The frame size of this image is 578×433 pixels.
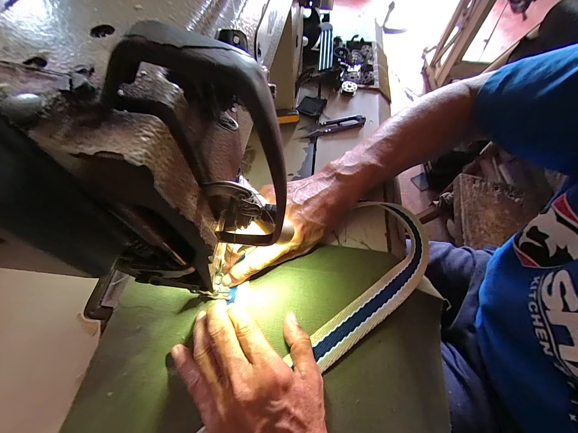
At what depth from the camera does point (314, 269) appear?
26.4cm

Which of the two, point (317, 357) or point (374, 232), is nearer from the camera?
point (317, 357)

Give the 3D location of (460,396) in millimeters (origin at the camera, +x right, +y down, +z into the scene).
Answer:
(213, 223, 306)

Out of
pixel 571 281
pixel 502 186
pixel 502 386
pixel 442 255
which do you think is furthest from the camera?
pixel 502 186

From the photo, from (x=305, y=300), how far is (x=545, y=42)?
116.8 cm

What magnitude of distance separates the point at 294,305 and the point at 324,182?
0.130m

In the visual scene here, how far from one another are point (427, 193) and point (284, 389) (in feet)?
4.054

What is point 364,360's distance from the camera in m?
0.224

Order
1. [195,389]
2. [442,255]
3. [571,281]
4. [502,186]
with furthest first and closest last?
1. [502,186]
2. [442,255]
3. [571,281]
4. [195,389]

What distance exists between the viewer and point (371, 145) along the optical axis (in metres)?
0.279

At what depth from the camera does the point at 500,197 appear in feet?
2.269

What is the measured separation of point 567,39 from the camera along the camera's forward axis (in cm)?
77.4

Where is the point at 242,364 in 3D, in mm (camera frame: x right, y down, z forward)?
(-33, 107, 179)

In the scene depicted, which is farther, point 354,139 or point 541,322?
point 354,139

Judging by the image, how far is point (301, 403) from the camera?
6.80 inches

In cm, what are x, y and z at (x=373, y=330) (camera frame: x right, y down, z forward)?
(8.0, 10.7, 23.2)

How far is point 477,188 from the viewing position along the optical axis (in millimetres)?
697

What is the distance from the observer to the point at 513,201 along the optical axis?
2.252 ft

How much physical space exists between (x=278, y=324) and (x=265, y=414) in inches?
3.17

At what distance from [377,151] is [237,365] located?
0.809 ft

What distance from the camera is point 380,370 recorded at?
8.81 inches

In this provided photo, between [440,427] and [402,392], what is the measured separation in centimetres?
5.9
